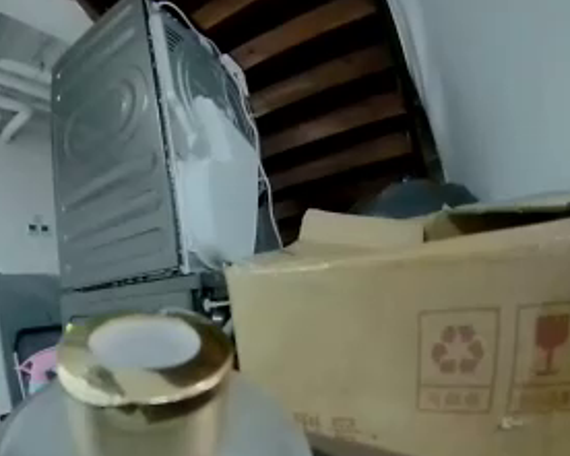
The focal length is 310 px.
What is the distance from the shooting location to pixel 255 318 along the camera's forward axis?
10.03 inches

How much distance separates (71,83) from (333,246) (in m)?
0.933

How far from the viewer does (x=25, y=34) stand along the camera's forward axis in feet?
4.466

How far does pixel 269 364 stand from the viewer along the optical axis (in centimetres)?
25.0

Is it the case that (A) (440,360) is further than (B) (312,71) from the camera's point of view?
No

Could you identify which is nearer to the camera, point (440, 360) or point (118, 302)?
point (440, 360)

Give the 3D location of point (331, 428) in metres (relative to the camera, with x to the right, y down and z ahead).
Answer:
(0.046, 0.152, 0.227)

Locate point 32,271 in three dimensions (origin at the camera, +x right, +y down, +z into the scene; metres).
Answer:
(-1.825, 0.284, 1.761)

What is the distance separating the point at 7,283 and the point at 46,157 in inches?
49.48

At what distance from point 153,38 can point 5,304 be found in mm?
1848

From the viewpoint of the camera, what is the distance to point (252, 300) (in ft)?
0.835

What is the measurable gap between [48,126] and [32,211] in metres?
0.879

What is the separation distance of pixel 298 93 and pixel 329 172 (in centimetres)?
58.3

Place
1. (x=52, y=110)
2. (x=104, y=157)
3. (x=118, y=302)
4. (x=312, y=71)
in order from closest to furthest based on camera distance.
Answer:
(x=118, y=302) → (x=104, y=157) → (x=52, y=110) → (x=312, y=71)

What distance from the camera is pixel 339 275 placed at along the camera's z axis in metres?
0.227

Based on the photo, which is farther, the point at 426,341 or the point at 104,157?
the point at 104,157

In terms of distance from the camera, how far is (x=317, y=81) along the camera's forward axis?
1767 millimetres

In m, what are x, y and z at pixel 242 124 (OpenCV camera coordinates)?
(-0.122, -0.334, 1.013)

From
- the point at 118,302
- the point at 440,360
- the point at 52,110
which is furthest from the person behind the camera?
the point at 52,110

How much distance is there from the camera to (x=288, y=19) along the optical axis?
62.89 inches

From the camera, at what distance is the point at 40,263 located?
1.854 m

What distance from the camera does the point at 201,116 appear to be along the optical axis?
2.648 feet

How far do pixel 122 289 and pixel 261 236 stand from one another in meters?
0.411
